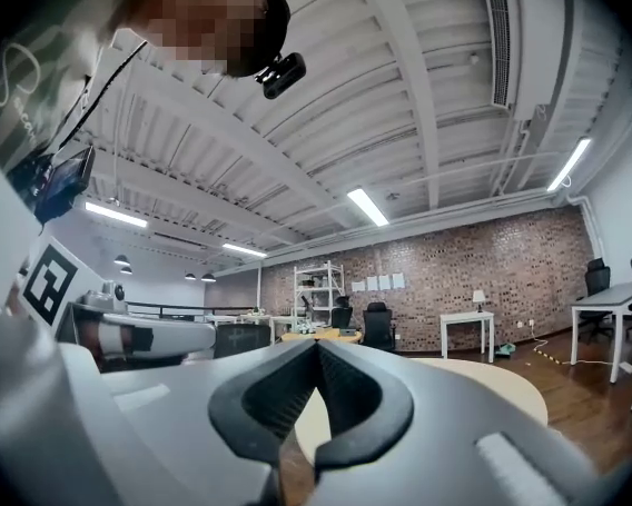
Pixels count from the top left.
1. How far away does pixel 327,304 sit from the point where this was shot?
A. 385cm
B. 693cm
A.
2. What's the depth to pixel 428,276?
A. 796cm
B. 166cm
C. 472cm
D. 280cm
D.
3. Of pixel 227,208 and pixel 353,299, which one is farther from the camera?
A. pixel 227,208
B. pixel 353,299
B.
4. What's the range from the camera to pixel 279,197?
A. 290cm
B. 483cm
A.
